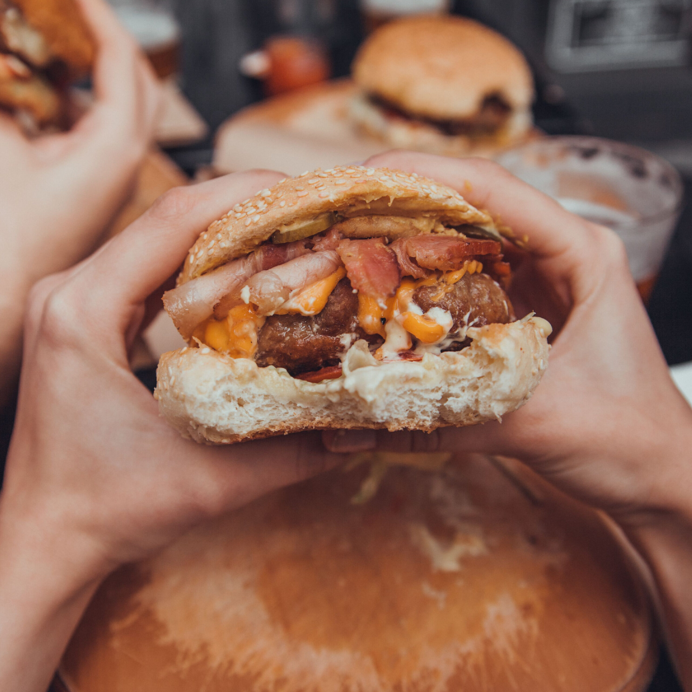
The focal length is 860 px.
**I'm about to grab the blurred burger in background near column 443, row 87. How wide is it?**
Approximately 12.4 centimetres

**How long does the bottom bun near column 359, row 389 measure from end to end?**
Approximately 10.3 centimetres

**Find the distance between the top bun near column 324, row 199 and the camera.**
Approximately 23.2 centimetres

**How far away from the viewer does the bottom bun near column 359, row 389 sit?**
Approximately 22.2 centimetres

